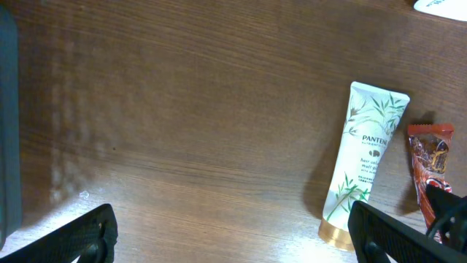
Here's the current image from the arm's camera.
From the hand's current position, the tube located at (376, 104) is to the right.
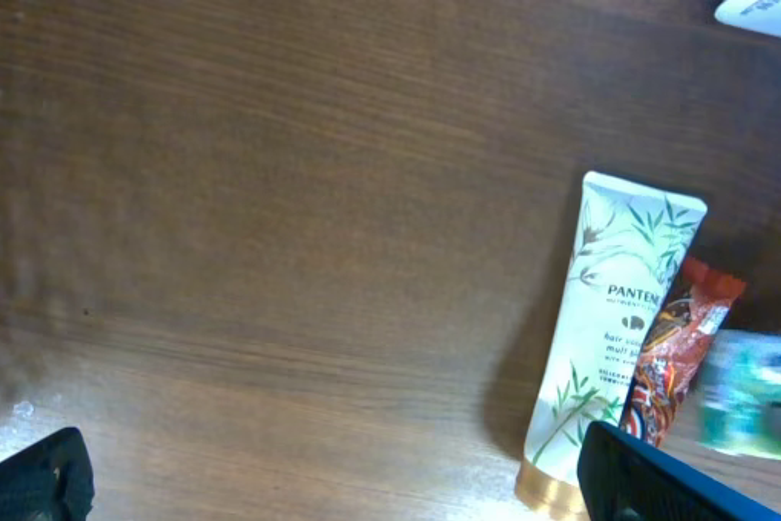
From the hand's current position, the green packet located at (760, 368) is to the right.
